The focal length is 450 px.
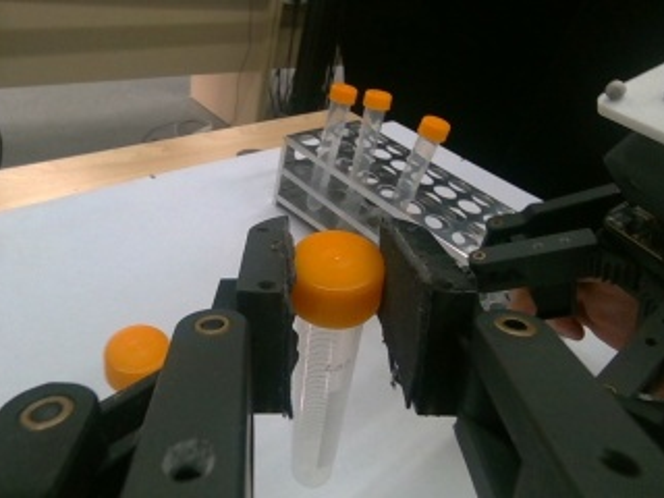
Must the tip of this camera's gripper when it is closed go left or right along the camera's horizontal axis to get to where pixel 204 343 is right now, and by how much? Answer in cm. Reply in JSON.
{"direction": "left", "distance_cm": 1.8}

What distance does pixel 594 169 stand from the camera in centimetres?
104.9

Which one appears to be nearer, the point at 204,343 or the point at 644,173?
the point at 204,343

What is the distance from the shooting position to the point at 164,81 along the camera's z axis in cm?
238.6

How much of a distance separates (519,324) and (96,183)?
45.3cm

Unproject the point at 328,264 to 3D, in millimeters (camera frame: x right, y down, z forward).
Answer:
(-1, 3, 96)

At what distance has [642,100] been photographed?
0.522ft

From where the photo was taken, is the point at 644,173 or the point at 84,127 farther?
the point at 84,127

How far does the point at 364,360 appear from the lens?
315 millimetres

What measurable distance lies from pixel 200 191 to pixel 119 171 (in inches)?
4.23

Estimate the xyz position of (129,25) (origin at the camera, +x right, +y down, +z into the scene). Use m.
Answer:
(-0.648, -0.717, 1.374)

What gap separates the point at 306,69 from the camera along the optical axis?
1.577 m

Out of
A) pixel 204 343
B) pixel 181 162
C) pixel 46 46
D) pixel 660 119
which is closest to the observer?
pixel 204 343

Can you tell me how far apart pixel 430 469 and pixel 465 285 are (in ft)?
0.729

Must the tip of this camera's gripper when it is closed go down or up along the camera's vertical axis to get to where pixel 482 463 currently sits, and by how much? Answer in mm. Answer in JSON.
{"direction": "down", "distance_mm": 27}

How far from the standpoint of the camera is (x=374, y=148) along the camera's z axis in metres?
0.387

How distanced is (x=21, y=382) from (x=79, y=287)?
3.14 inches

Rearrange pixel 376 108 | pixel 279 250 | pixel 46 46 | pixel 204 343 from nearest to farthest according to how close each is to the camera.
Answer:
pixel 204 343, pixel 279 250, pixel 376 108, pixel 46 46

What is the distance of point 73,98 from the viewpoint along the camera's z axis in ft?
6.596

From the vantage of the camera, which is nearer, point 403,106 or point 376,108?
point 376,108

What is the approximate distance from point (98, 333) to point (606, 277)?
27.7cm

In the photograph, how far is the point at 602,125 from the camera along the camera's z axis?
3.325 ft

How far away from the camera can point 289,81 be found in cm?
184.7

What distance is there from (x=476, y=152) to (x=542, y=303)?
1.122m

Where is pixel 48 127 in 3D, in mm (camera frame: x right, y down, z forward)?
(-1180, -507, 1753)

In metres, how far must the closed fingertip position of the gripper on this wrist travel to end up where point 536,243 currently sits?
0.119

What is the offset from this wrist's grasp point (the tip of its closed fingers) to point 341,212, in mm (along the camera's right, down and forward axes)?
(8, -37, 266)
